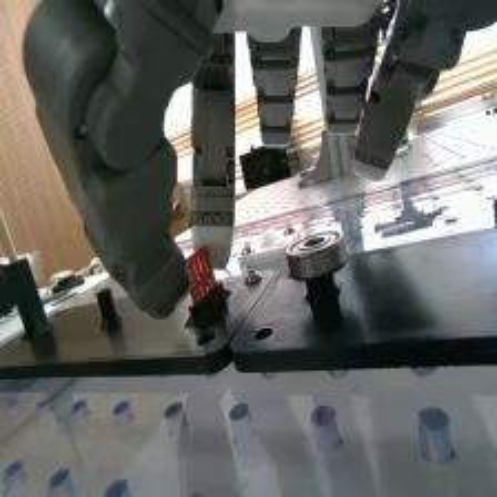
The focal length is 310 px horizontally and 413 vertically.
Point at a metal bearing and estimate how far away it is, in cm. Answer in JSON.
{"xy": [313, 256], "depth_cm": 11.0}
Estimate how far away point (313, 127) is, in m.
2.694
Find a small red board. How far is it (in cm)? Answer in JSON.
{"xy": [198, 267], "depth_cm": 14.4}
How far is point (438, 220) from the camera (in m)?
0.174
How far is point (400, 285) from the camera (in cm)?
10.9
